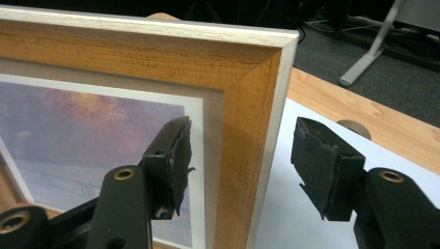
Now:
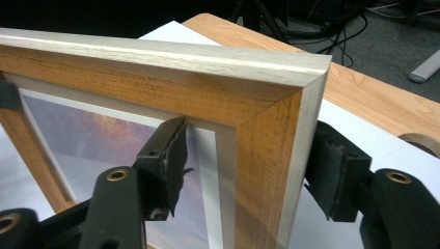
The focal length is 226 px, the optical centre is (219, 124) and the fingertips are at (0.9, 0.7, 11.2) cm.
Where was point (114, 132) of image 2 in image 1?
[95, 110]
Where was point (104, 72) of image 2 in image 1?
[94, 44]
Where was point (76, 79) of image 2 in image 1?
[57, 54]
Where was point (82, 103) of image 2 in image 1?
[58, 81]
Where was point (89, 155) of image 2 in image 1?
[59, 139]
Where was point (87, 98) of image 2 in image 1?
[66, 75]
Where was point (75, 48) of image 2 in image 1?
[66, 19]
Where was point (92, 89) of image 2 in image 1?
[76, 64]
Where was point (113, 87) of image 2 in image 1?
[103, 60]
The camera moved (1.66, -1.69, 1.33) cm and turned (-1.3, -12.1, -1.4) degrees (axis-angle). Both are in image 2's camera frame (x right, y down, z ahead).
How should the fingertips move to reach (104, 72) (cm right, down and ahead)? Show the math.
Match in image 1: (94, 44)
Lens distortion: small
With the camera's turn undone = (94, 44) rotated by (1.3, 12.1, 1.4) degrees = (152, 43)
Disparity in x = 152 − 104 = 48 px
Pixels from centre = 152 − 219 = -67 px
Depth = (focal length × move right − pixels from centre × move ahead) / disparity = (226 × 1.66 − (-67) × 1.33) / 48 = (375.16 − (-89.11)) / 48 = 464.27 / 48 = 9.7 cm
Right of the camera = (x − centre x) × depth / focal length = (104 − 219) × 9.7 / 226 = -4.9 cm
Down from the camera = (y − centre y) × depth / focal length = (72 − 124) × 9.7 / 226 = -2.2 cm
Offset = (right, down, depth) − fingertips = (-4.9, -2.2, 9.7) − (0.9, 0.7, 11.2) = (-5.8, -2.9, -1.5) cm
Between the fingers? no
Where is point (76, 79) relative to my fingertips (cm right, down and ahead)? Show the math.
Match in image 1: (57, 54)
Lens distortion: small
With the camera's turn undone = (57, 54) rotated by (1.3, 12.1, 1.4) degrees = (121, 54)
Disparity in x = 121 − 76 = 45 px
Pixels from centre = 121 − 219 = -98 px
Depth = (focal length × move right − pixels from centre × move ahead) / disparity = (226 × 1.66 − (-98) × 1.33) / 45 = (375.16 − (-130.34)) / 45 = 505.5 / 45 = 11.2 cm
Right of the camera = (x − centre x) × depth / focal length = (76 − 219) × 11.2 / 226 = -7.1 cm
Down from the camera = (y − centre y) × depth / focal length = (79 − 124) × 11.2 / 226 = -2.2 cm
Offset = (right, down, depth) − fingertips = (-7.1, -2.2, 11.2) − (0.9, 0.7, 11.2) = (-8.0, -2.9, 0.0) cm
Between the fingers? no
